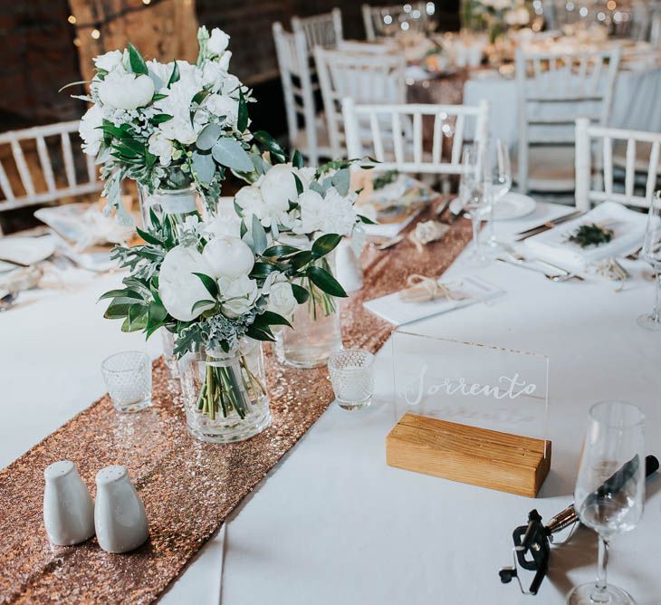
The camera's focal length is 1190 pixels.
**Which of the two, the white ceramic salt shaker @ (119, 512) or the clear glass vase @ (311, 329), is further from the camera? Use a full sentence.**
From the camera's viewpoint, the farther of the white ceramic salt shaker @ (119, 512) and the clear glass vase @ (311, 329) is the clear glass vase.

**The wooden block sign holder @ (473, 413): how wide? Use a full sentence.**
The width of the wooden block sign holder @ (473, 413) is 0.5 feet.

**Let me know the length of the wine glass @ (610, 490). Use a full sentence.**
The overall length of the wine glass @ (610, 490) works out to 0.6 feet.

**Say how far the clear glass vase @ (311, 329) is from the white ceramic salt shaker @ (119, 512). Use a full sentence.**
Between the clear glass vase @ (311, 329) and the white ceramic salt shaker @ (119, 512), the distance is 1.4 feet.

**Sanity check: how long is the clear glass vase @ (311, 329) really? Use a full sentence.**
The longest measurement of the clear glass vase @ (311, 329) is around 0.5 feet.

